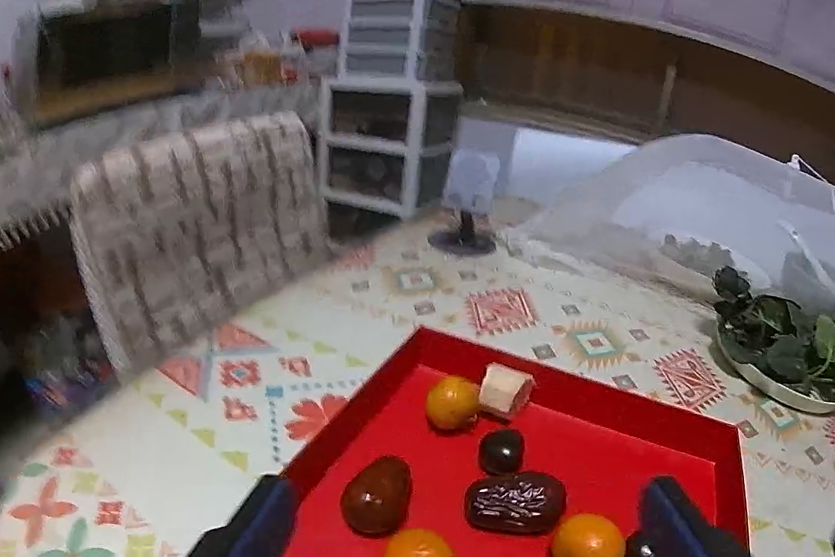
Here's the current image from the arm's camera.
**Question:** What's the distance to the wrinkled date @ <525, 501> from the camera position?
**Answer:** Roughly 22.4 centimeters.

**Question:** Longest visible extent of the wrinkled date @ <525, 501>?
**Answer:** Best guess, 5.1 centimeters.

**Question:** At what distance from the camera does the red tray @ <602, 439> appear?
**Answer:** Its depth is about 30.2 centimeters.

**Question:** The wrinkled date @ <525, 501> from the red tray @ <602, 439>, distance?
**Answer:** Just about 10.0 centimeters.

